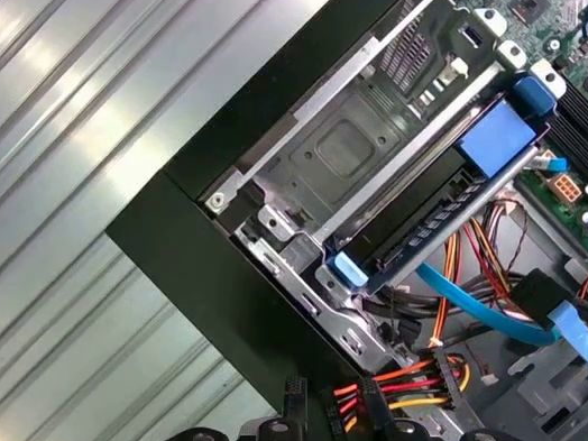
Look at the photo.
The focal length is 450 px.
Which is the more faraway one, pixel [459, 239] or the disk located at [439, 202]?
pixel [459, 239]
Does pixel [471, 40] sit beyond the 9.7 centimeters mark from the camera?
yes
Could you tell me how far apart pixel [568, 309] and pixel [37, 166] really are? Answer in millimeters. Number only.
382
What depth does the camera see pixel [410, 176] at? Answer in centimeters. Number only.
19.4
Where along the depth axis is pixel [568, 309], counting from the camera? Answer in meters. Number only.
0.134
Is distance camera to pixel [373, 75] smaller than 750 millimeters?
yes
